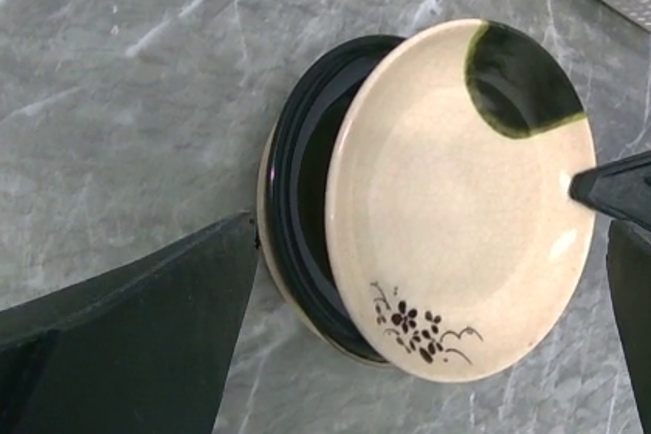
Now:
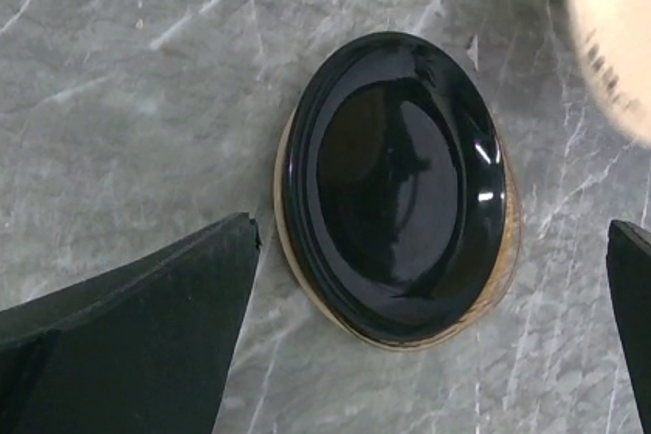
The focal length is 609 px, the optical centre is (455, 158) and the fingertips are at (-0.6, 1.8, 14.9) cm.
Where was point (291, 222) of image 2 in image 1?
[275, 233]
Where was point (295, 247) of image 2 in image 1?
[279, 259]
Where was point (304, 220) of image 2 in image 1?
[287, 232]
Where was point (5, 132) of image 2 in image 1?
out of view
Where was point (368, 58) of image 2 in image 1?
[358, 61]
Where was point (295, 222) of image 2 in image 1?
[278, 236]
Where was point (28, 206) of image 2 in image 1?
out of view
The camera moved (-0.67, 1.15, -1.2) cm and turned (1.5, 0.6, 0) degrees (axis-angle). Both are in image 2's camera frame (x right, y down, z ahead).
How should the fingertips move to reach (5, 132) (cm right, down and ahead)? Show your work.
In image 1: out of view, so can't triangulate
Depth by eye ≈ 21.9 cm
Right of the camera ≈ -16.4 cm
Down from the camera ≈ -1.0 cm
Offset = (right, down, depth) − fingertips = (-16.4, -1.0, 21.9) − (-0.6, 1.8, 14.9) = (-15.8, -2.8, 7.0) cm
Between the fingers? no
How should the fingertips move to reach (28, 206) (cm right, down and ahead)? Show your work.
In image 1: out of view, so can't triangulate
Depth by eye ≈ 22.0 cm
Right of the camera ≈ -15.6 cm
Down from the camera ≈ 1.8 cm
Offset = (right, down, depth) − fingertips = (-15.6, 1.8, 22.0) − (-0.6, 1.8, 14.9) = (-15.0, 0.0, 7.1) cm
Between the fingers? no
